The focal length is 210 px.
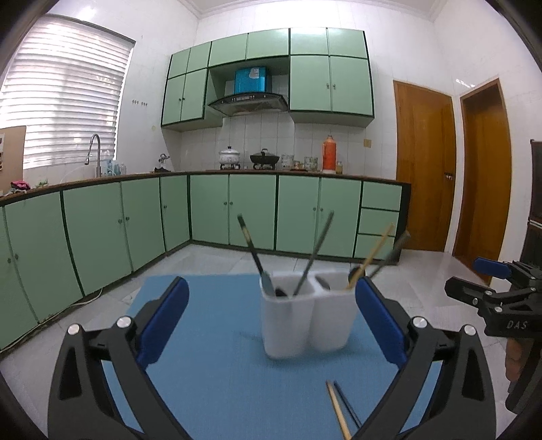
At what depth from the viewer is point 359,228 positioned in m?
1.738

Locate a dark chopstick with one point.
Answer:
[250,245]

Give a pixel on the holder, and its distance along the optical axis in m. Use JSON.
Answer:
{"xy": [306, 316], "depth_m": 0.265}

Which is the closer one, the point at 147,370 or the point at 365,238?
the point at 147,370

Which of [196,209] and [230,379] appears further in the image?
[196,209]

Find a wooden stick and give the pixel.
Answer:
(374,252)

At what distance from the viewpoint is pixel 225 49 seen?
170.2 cm

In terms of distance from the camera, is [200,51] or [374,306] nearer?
[374,306]

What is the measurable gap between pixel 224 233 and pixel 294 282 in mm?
1850

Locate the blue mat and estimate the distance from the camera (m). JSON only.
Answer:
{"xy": [209, 338], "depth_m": 0.312}

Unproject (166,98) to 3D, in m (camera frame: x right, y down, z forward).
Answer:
(-1.316, -1.540, 2.002)

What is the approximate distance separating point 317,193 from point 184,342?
64.09 inches

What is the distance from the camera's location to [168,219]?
178.5cm

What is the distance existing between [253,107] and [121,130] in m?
1.457

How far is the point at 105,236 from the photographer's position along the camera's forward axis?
3.549 ft

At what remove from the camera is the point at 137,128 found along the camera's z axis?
1746mm

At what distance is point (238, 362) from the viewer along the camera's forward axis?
26.8 centimetres

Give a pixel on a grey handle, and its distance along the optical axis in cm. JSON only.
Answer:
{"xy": [316, 248], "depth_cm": 30.1}

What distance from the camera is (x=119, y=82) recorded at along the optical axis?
4.315 feet

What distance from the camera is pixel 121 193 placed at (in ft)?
3.915

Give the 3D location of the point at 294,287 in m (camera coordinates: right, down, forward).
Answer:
(0.032, 0.099, 0.307)

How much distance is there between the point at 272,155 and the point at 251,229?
29.87 inches
